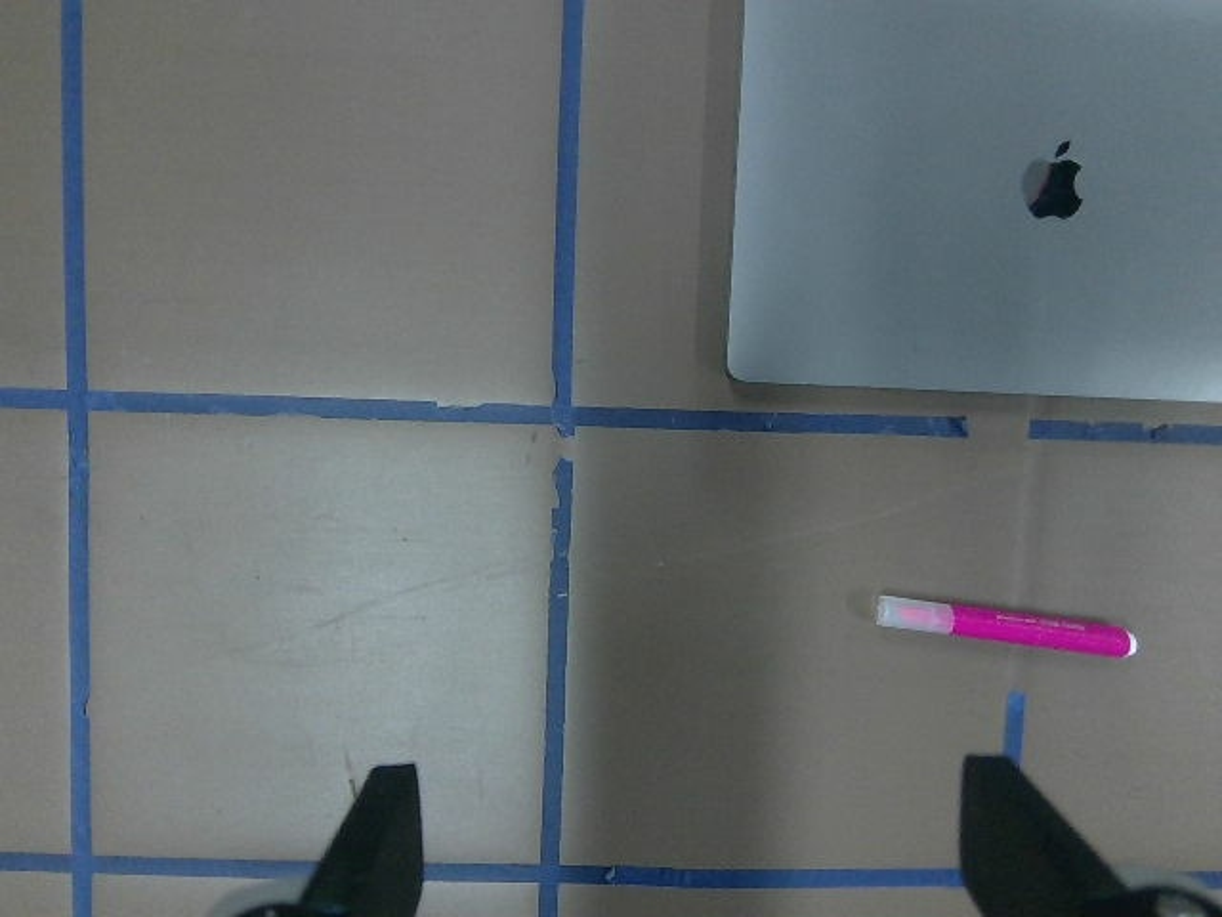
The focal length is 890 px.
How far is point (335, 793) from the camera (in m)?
0.459
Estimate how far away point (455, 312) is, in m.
0.442
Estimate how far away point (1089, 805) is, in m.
0.472
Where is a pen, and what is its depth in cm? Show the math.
Location: (1003, 625)
Endpoints: (875, 608), (1136, 644)
Size in pixels = √((1136 − 875)² + (644 − 608)²) = 263 px
True size ≈ 13.7 cm
Distance = focal length × true size ÷ size in pixels = 890 × 13.7 ÷ 263 = 46.4 cm
